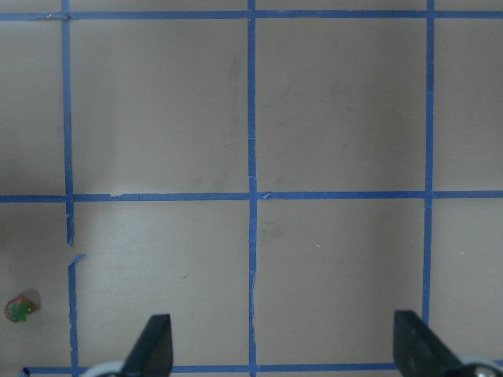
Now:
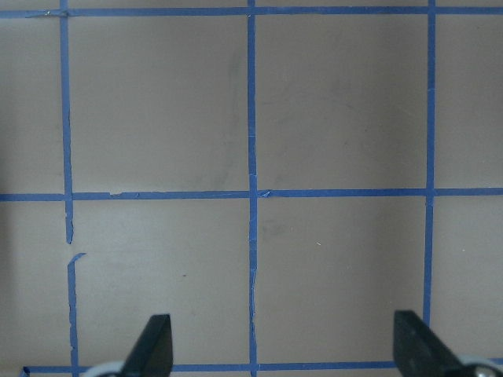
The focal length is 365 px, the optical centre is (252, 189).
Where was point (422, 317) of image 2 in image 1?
[421, 318]
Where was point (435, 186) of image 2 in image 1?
[434, 188]
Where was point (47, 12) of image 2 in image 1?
[49, 15]
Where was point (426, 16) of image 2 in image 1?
[425, 19]
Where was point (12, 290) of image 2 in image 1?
[12, 291]
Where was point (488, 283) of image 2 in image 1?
[487, 285]
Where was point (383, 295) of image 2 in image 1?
[382, 297]
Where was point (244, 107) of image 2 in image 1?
[244, 110]
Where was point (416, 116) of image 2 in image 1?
[415, 119]
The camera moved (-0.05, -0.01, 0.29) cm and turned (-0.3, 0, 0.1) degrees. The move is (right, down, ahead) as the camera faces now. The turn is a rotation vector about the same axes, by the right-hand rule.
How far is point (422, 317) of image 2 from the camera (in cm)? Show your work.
In image 1: (421, 318)
Lens distortion: small
Without the rotation = (421, 318) rotated by (0.3, 0, -0.1) degrees = (421, 316)
Shift in x = 421 - 422 = -1 px, too small to triangulate
Depth by eye: about 49.4 cm
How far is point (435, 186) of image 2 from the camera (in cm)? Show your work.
In image 1: (434, 188)
Lens distortion: small
Without the rotation = (434, 188) rotated by (0.3, 0, -0.1) degrees = (434, 186)
Shift in x = 434 - 435 = -1 px, too small to triangulate
Depth by eye: about 48.6 cm
